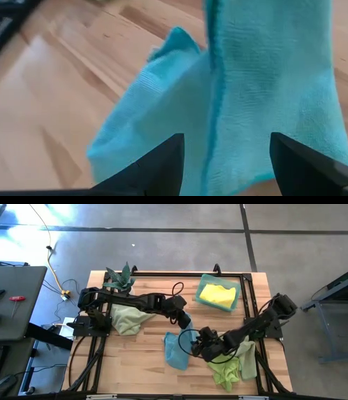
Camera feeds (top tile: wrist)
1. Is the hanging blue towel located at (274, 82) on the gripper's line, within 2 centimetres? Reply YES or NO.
NO
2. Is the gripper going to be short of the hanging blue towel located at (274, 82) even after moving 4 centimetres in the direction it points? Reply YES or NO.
YES
